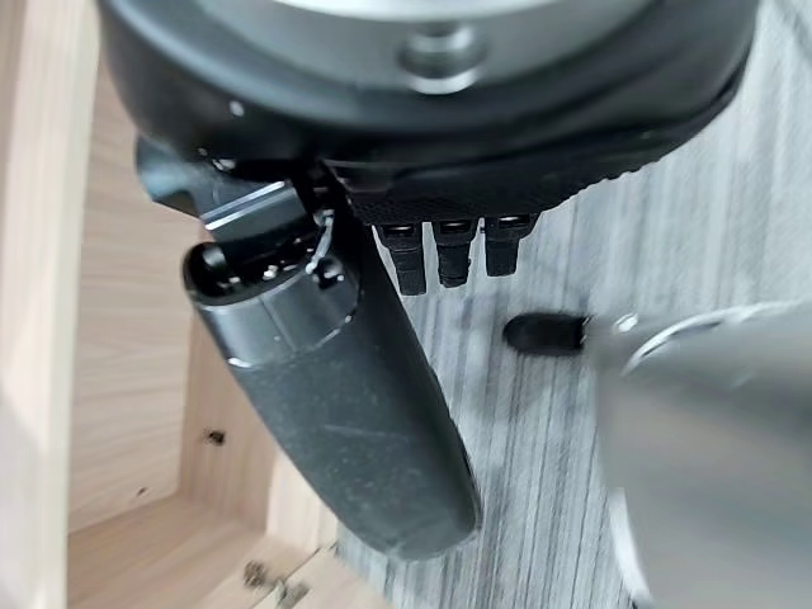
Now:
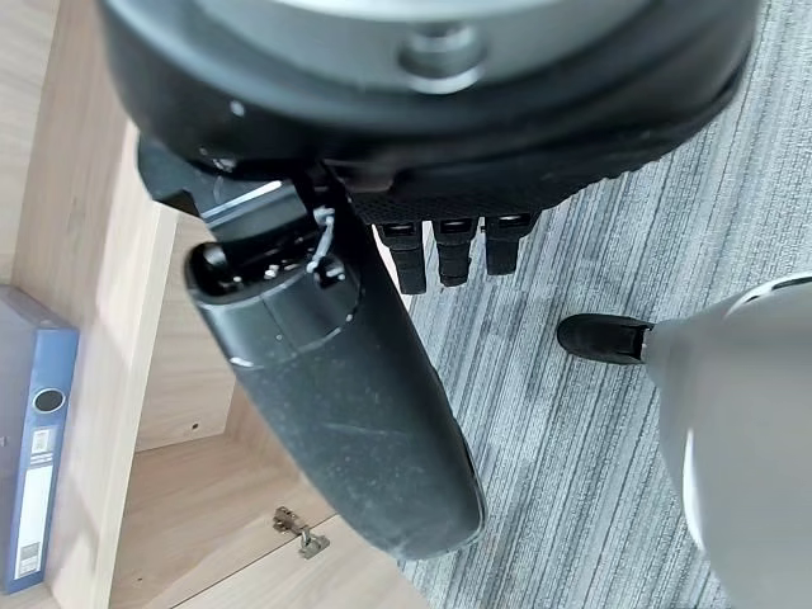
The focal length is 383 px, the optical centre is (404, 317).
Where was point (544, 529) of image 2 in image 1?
[524, 529]
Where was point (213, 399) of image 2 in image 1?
[160, 457]
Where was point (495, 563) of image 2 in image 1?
[482, 574]
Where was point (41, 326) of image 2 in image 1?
out of view
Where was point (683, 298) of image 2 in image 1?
[614, 285]
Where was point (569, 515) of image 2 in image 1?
[544, 511]
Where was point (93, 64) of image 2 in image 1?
out of view
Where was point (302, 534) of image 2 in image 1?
[278, 586]
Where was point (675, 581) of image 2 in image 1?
hidden
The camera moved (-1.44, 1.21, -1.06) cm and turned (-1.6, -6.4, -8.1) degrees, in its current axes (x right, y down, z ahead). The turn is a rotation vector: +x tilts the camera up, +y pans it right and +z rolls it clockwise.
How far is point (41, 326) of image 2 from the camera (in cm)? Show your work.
Same point in image 1: out of view, so can't triangulate
Estimated depth ≈ 37.3 cm
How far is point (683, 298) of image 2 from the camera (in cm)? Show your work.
Same point in image 1: (614, 285)
Lens distortion: small
Without the rotation = (614, 285) rotated by (1.6, 6.4, 8.1) degrees = (677, 307)
Parallax in y = 307 - 298 = 9 px, too small to triangulate
Estimated depth ≈ 52.1 cm
